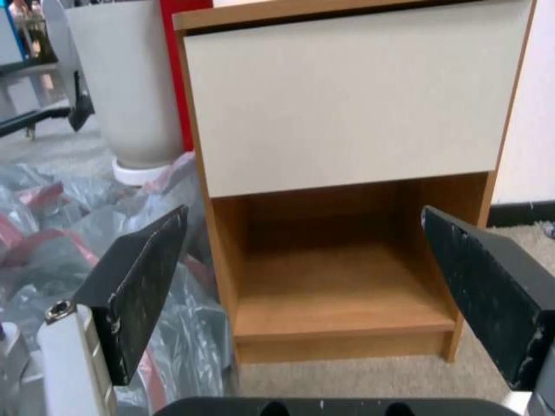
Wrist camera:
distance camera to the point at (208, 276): 21.3 inches
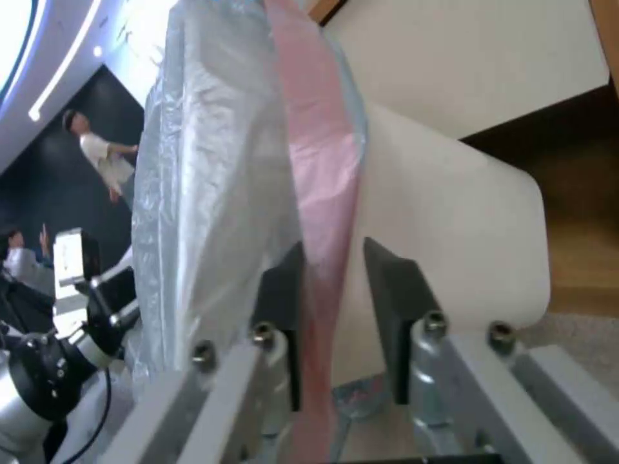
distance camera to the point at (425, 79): 13.2 inches
